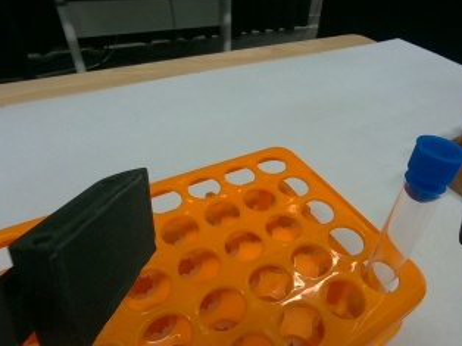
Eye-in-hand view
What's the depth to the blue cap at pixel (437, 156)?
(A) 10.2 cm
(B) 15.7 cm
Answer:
A
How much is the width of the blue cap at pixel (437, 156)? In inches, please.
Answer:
0.6 in
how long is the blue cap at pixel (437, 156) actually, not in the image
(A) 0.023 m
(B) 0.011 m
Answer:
A
